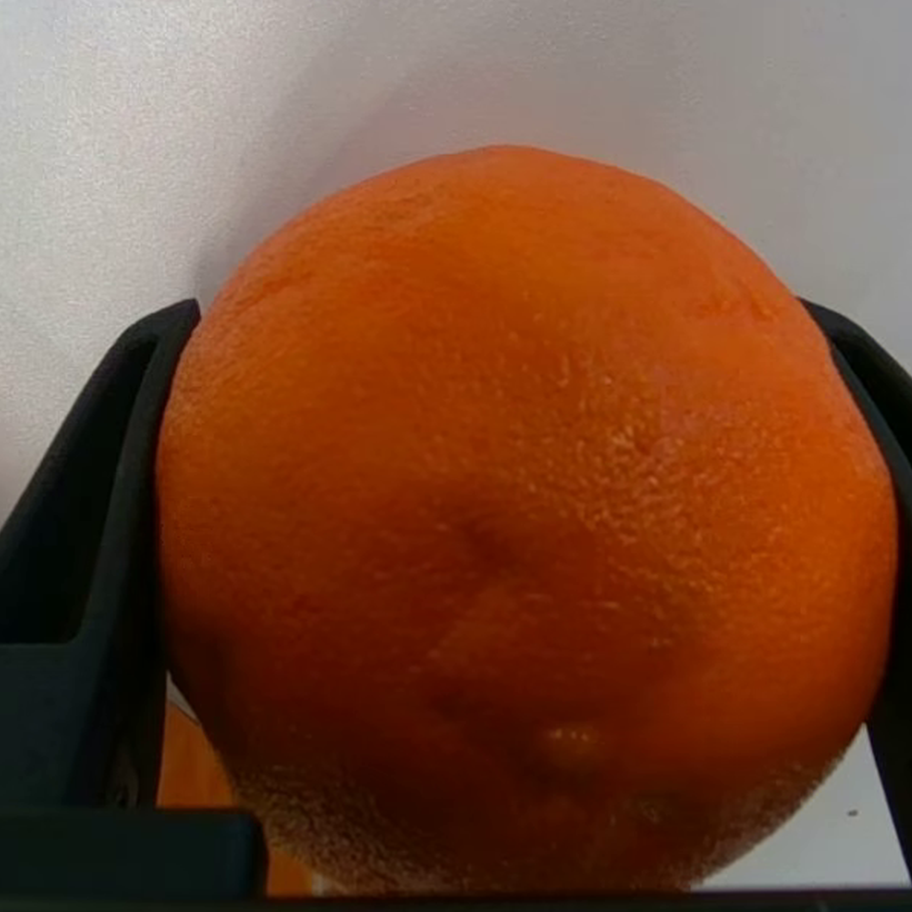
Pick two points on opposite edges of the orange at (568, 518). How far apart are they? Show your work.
Actual span ≈ 6.3 cm
Edge pixels: (159, 522), (894, 515)
Span in the image = sqrt((894 - 159)^2 + (522 - 515)^2) = 735 px
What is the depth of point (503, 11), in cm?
12.2
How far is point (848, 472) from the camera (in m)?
0.081
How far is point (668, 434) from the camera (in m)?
0.075
